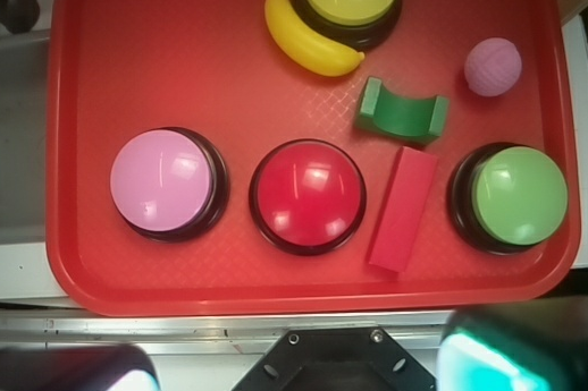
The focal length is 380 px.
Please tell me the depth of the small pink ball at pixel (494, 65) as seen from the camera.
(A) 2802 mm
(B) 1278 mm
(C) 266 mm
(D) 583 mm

(C) 266 mm

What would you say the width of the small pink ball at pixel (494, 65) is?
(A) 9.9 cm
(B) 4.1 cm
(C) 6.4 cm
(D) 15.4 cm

(B) 4.1 cm

